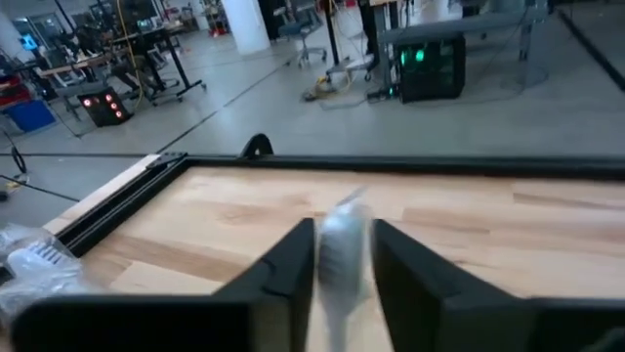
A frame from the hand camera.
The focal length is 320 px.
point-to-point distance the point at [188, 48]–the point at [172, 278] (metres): 7.49
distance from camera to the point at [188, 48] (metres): 6.82
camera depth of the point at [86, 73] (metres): 4.84
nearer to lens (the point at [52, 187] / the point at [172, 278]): point at [172, 278]
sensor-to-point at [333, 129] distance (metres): 2.81
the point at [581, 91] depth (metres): 2.36
